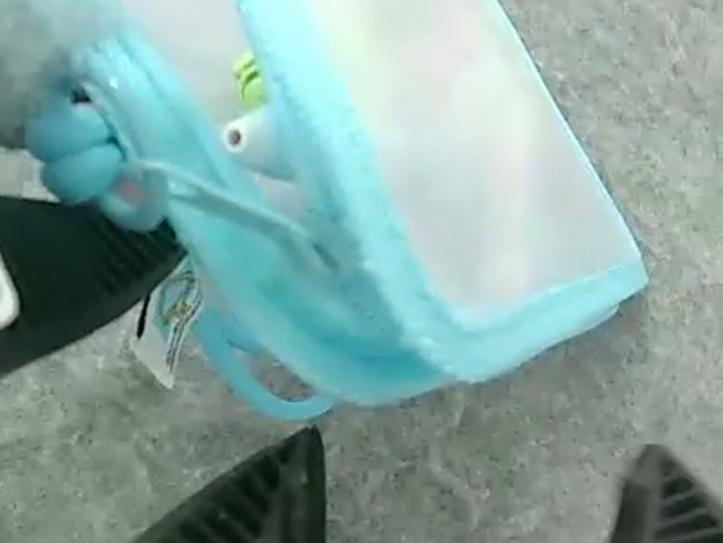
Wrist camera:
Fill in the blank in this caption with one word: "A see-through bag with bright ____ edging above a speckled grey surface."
blue
please estimate depth for point x=635, y=69
[centimetres]
Approx. 32.6 cm.
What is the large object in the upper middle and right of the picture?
a clear pouch with blue trim
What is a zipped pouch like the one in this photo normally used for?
holding and carrying small items
